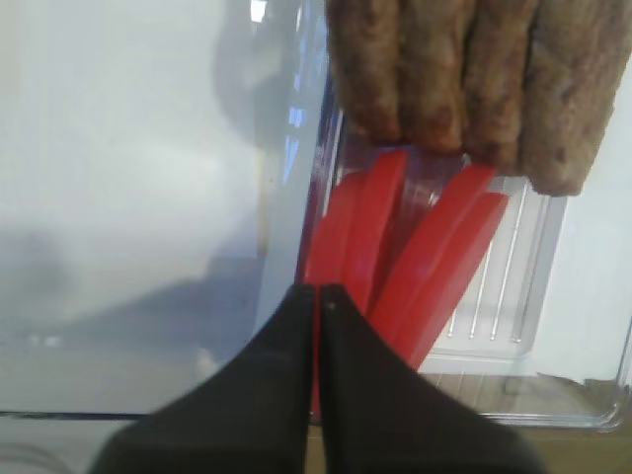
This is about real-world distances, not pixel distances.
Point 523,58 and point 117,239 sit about 149 millimeters from each other.
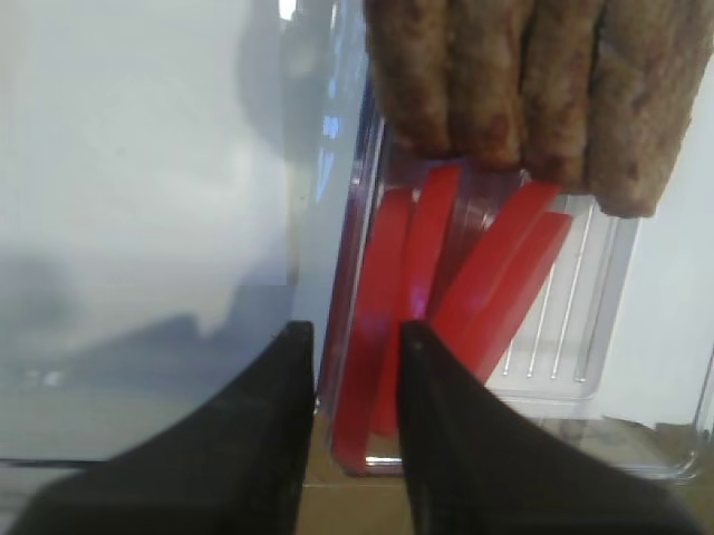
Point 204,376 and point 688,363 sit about 207 millimeters from each other.
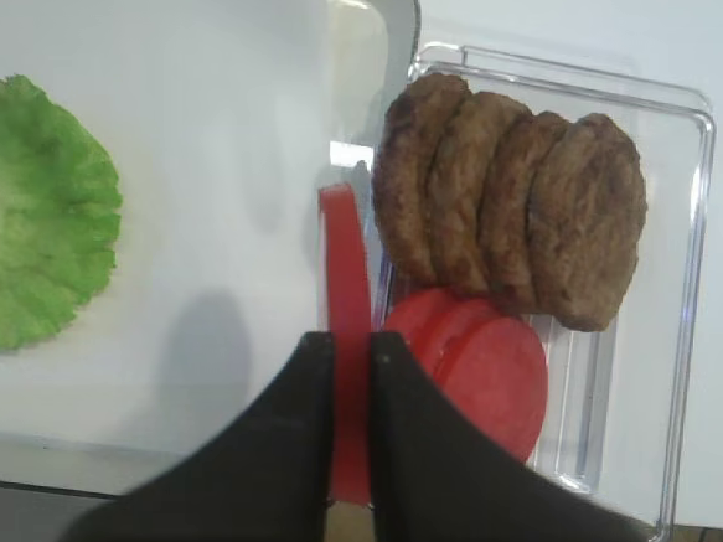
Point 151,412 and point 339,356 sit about 191 millimeters from each other.
